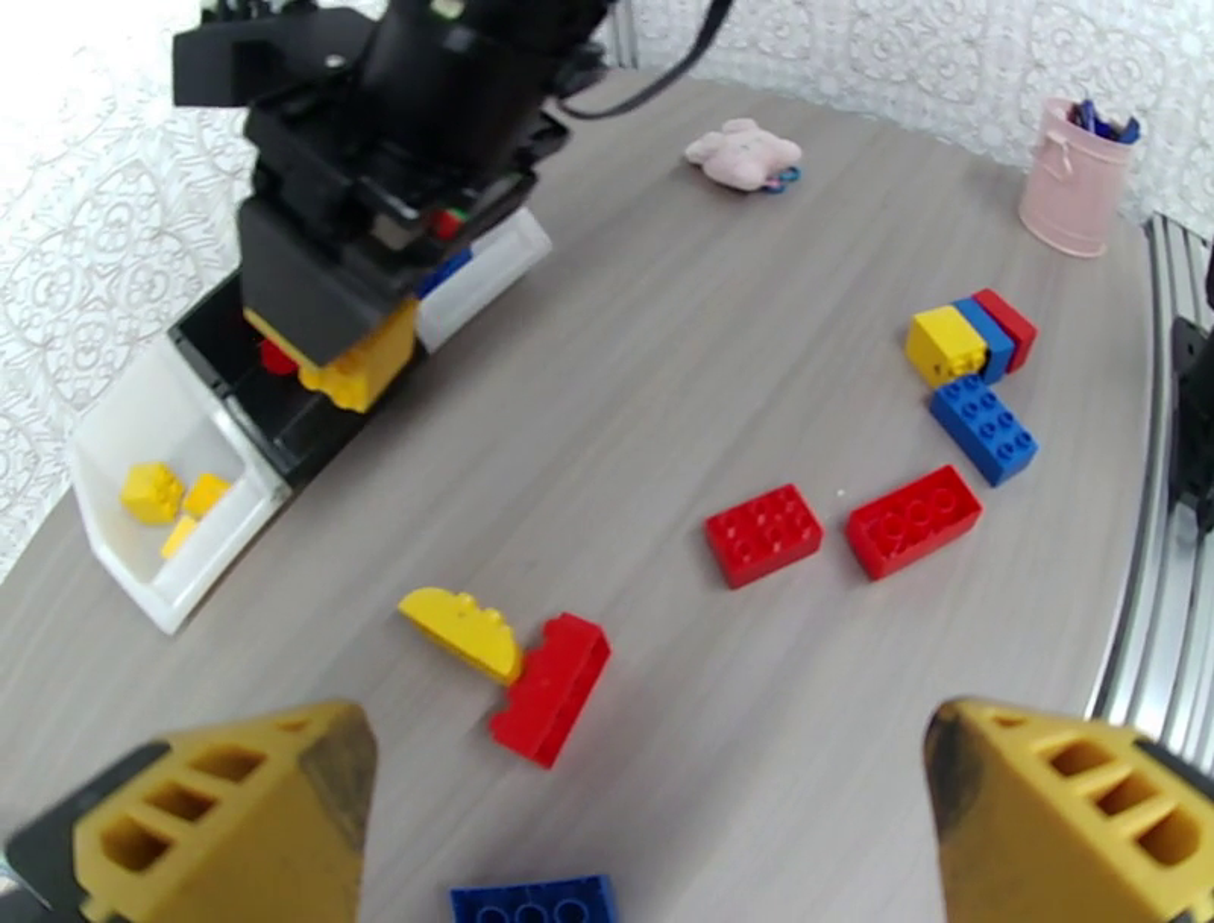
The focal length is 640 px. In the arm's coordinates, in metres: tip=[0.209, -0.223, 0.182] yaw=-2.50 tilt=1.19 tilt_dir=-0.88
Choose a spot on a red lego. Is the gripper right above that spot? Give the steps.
Red lego: at (896, 530)
Where the gripper would land: (684, 832)
Offset right in the picture ~ 0.106 m
Offset up in the picture ~ 0.127 m
Picture right, in the arm's axes = (cos(yaw), sin(yaw)) = (cos(-2.50), sin(-2.50)) = (-0.801, -0.598)
Picture up, in the arm's axes = (-sin(yaw), cos(yaw)) = (0.598, -0.801)
Move = offset right * picture right + offset up * picture up = 0.106 * (-0.801, -0.598) + 0.127 * (0.598, -0.801) = (-0.009, -0.165) m
Target = tip + move = (0.209, -0.223) + (-0.009, -0.165) = (0.200, -0.388) m
Length of the move = sqrt((-0.009)**2 + (-0.165)**2) = 0.165 m
Lined up (within 0.02 m)? 0.165 >= 0.02, so no
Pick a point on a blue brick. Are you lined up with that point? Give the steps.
Blue brick: at (967, 409)
Where the gripper would land: (684, 832)
Offset right in the picture ~ 0.166 m
Offset up in the picture ~ 0.193 m
Picture right, in the arm's axes = (cos(yaw), sin(yaw)) = (cos(-2.50), sin(-2.50)) = (-0.801, -0.598)
Picture up, in the arm's axes = (-sin(yaw), cos(yaw)) = (0.598, -0.801)
Move = offset right * picture right + offset up * picture up = 0.166 * (-0.801, -0.598) + 0.193 * (0.598, -0.801) = (-0.018, -0.254) m
Target = tip + move = (0.209, -0.223) + (-0.018, -0.254) = (0.191, -0.477) m
Length of the move = sqrt((-0.018)**2 + (-0.254)**2) = 0.255 m
Lined up (within 0.02 m)? 0.255 >= 0.02, so no
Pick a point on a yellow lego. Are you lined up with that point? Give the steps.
Yellow lego: at (474, 632)
Where the gripper would land: (684, 832)
Offset right in the picture ~ -0.086 m
Offset up in the picture ~ 0.083 m
Picture right, in the arm's axes = (cos(yaw), sin(yaw)) = (cos(-2.50), sin(-2.50)) = (-0.801, -0.598)
Picture up, in the arm's axes = (-sin(yaw), cos(yaw)) = (0.598, -0.801)
Move = offset right * picture right + offset up * picture up = -0.086 * (-0.801, -0.598) + 0.083 * (0.598, -0.801) = (0.119, -0.015) m
Target = tip + move = (0.209, -0.223) + (0.119, -0.015) = (0.328, -0.238) m
Length of the move = sqrt(0.119**2 + (-0.015)**2) = 0.120 m
Lined up (within 0.02 m)? 0.120 >= 0.02, so no
